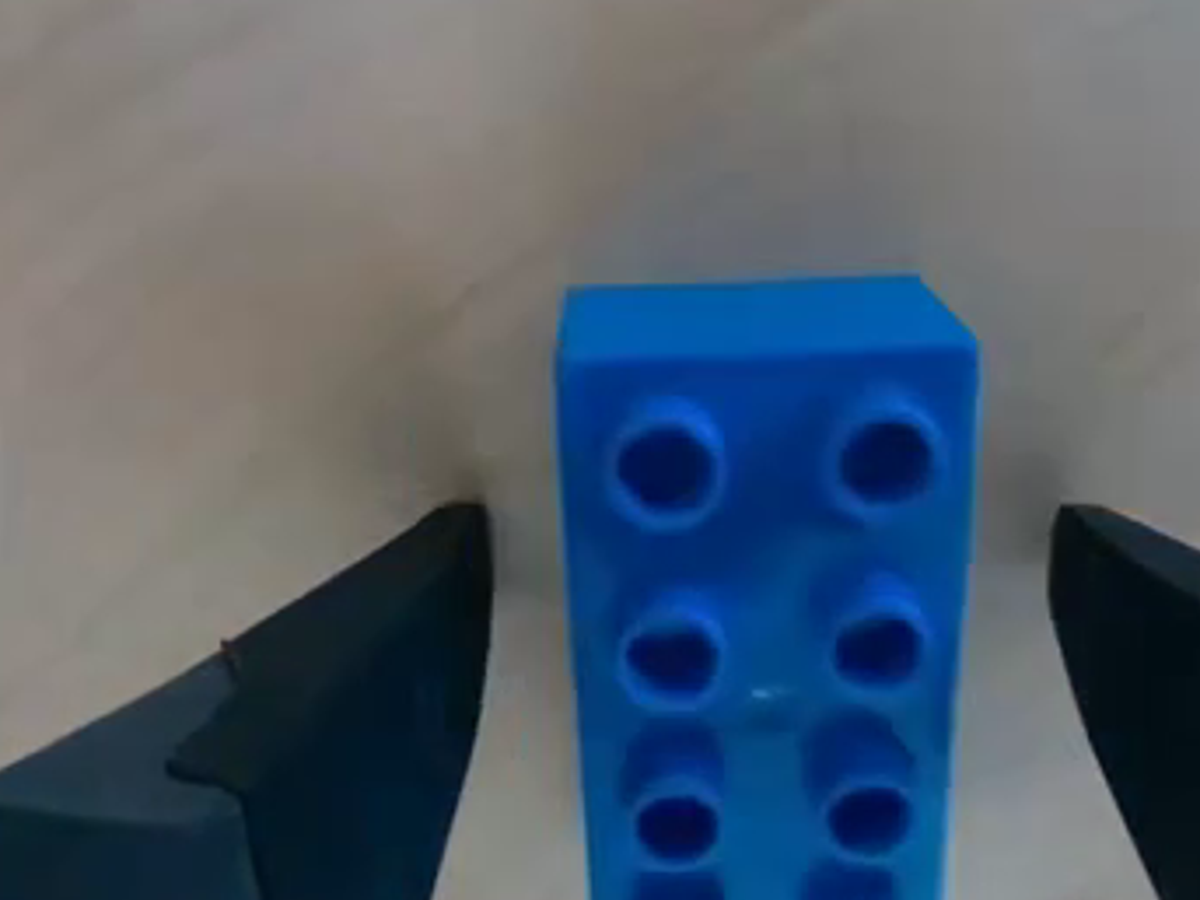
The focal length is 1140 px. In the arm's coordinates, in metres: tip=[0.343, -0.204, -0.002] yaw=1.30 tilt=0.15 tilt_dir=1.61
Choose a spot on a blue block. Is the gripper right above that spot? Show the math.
Blue block: pixel (767, 642)
Spot straight below the gripper: (755, 562)
Error right in the picture ~ -0.004 m
Error up in the picture ~ 0.002 m
Picture right, in the arm's axes = (cos(yaw), sin(yaw)) = (cos(1.30), sin(1.30)) = (0.267, 0.964)
Picture up, in the arm's axes = (-sin(yaw), cos(yaw)) = (-0.964, 0.267)
Move = error right * picture right + error up * picture up = -0.004 * (0.267, 0.964) + 0.002 * (-0.964, 0.267) = (-0.003, -0.003) m
Target = tip + move = (0.343, -0.204) + (-0.003, -0.003) = (0.340, -0.207) m
Distance to move = sqrt((-0.003)**2 + (-0.003)**2) = 0.004 m
Lined up (within 0.02 m)? 0.004 < 0.02, so yes
